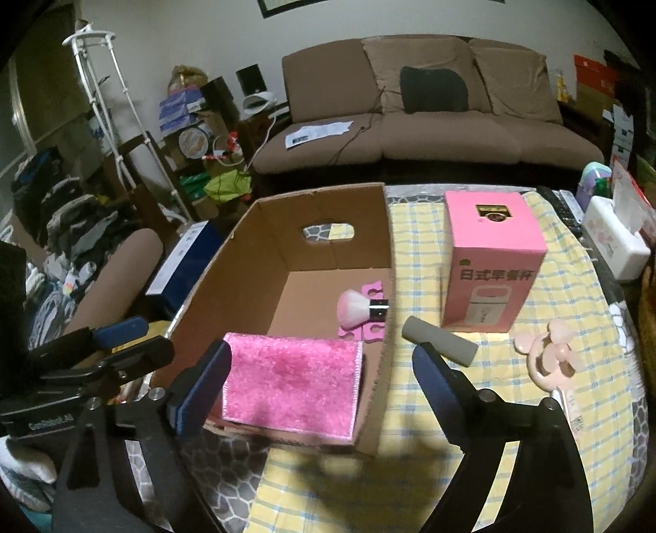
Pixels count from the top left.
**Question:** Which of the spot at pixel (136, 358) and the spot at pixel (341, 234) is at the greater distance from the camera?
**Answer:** the spot at pixel (341, 234)

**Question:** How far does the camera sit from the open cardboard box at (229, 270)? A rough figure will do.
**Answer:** approximately 29 centimetres

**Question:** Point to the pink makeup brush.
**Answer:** (354, 311)

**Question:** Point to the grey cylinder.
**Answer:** (440, 340)

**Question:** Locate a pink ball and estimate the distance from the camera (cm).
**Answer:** The camera can't see the pink ball from here.

